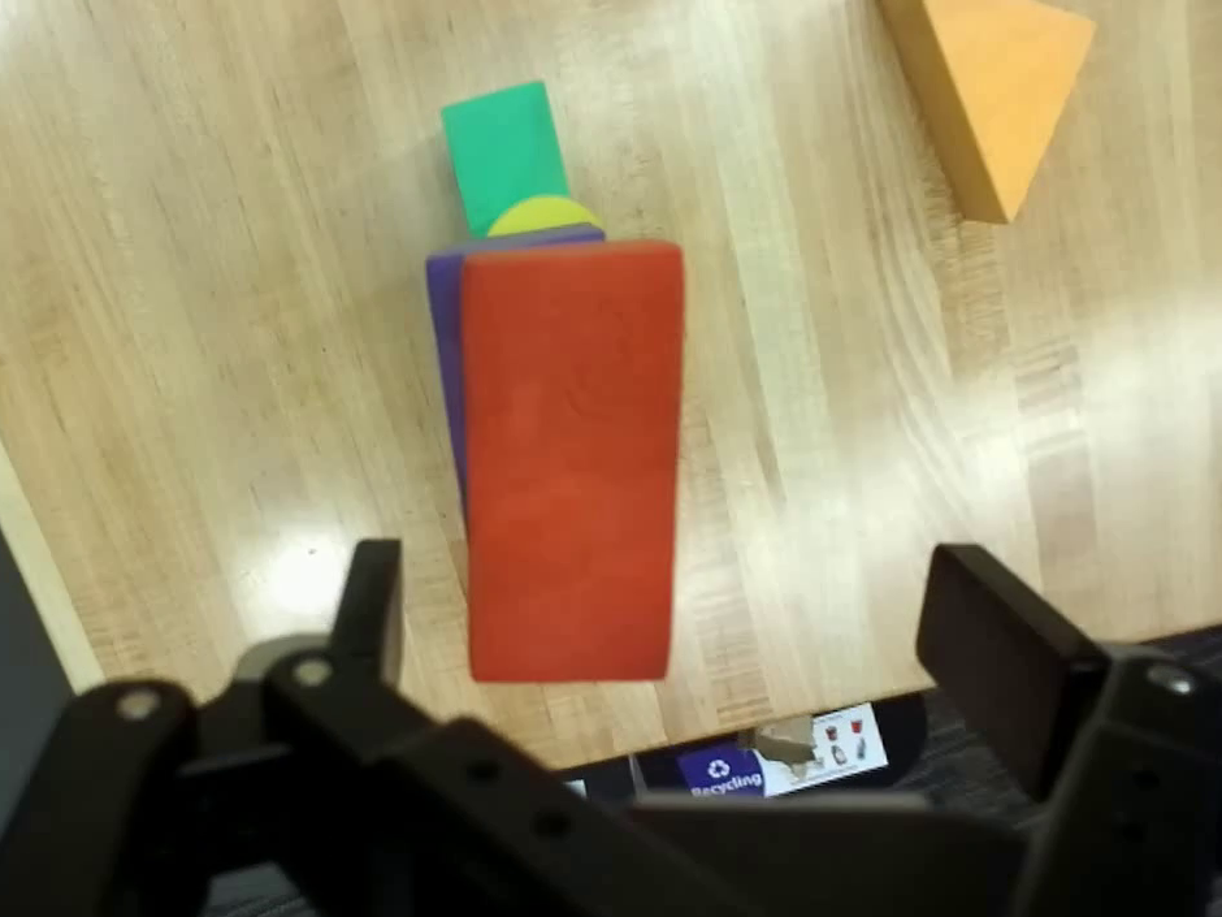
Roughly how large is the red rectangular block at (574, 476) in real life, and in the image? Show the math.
True span ≈ 7.5 cm
Edge pixels: (571, 246), (578, 679)
Span in pixels = √((578 − 571)² + (679 − 246)²) = 433 px
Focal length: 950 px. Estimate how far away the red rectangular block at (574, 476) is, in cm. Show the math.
Distance from the camera = focal length × true span / span in pixels = 950 × 7.5 / 433 = 16.5 cm
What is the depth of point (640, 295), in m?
0.150
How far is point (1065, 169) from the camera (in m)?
0.392
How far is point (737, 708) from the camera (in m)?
0.473
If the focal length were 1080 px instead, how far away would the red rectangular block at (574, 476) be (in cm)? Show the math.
Distance from the camera = focal length × true span / span in pixels = 1080 × 7.5 / 433 = 18.7 cm
